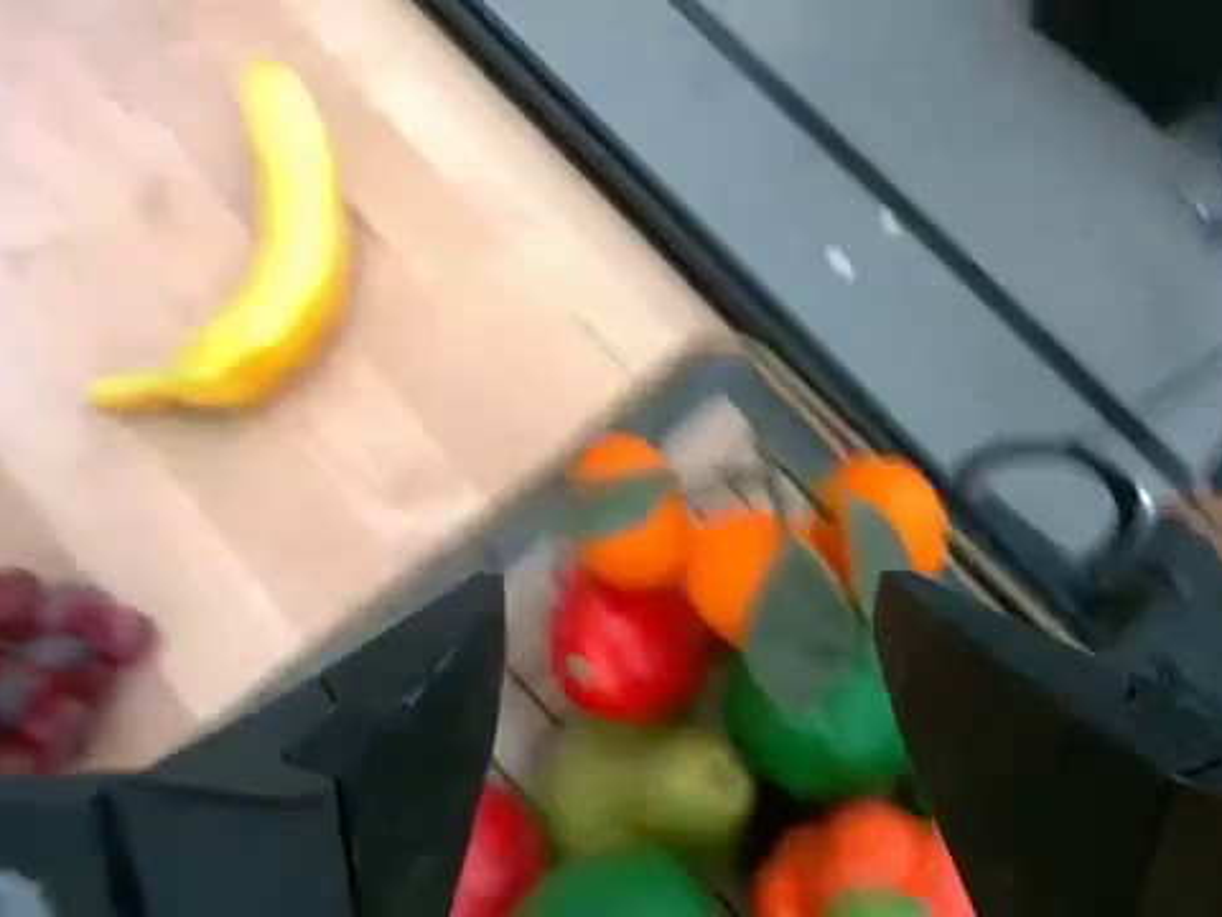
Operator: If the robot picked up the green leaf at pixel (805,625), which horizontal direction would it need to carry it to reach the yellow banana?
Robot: left
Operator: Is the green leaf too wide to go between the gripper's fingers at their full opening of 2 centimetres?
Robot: Yes.
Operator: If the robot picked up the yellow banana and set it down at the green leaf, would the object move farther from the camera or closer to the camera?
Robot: closer
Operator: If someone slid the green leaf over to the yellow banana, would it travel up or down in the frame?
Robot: up
